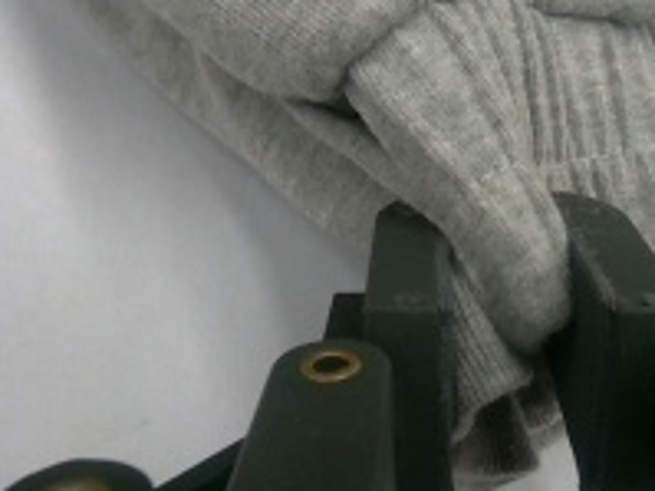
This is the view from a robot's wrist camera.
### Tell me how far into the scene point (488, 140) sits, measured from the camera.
86 mm

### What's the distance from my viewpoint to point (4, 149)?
132 mm

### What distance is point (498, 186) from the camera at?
83 mm

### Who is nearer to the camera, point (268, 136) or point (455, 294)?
Point (455, 294)

